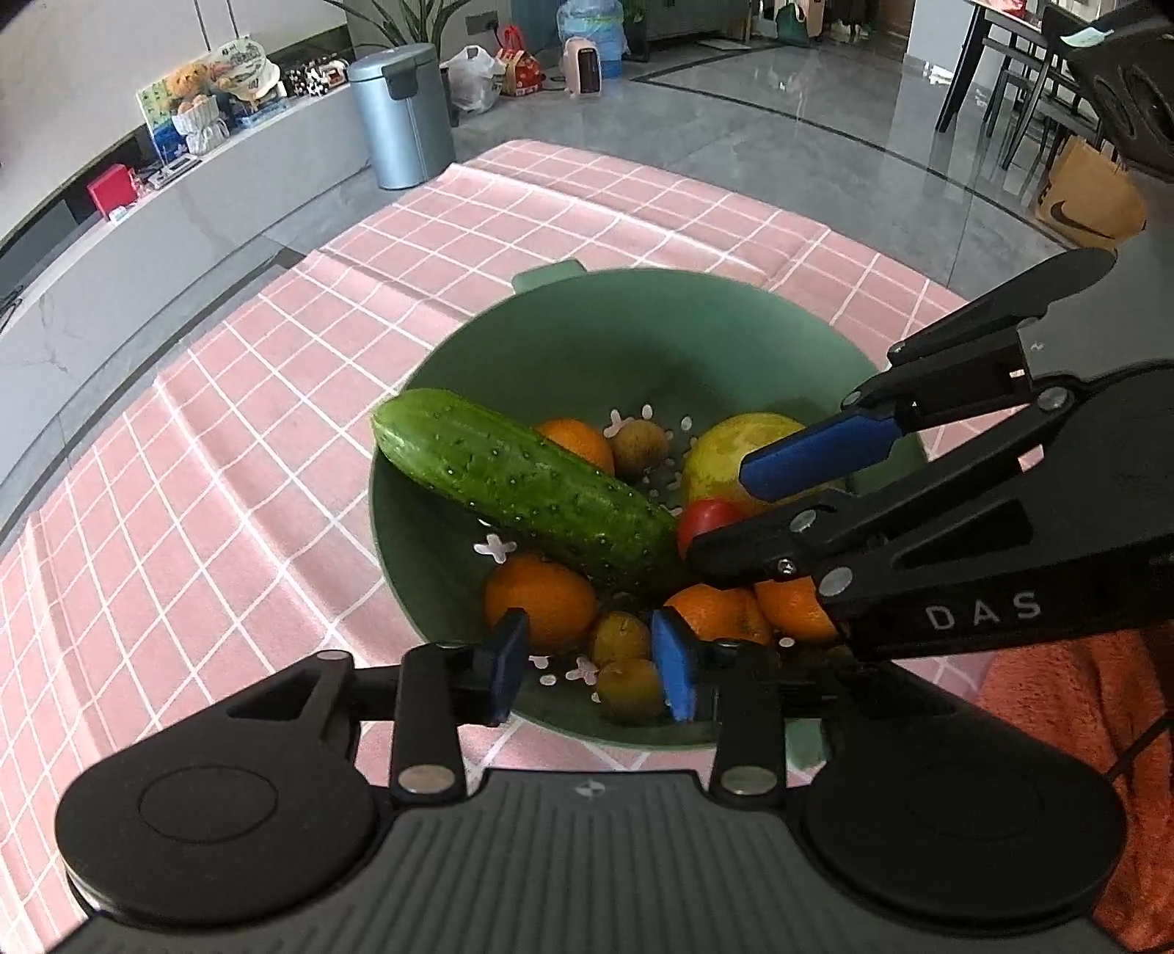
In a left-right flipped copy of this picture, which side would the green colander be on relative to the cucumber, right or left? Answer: Left
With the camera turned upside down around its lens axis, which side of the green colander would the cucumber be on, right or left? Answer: Right
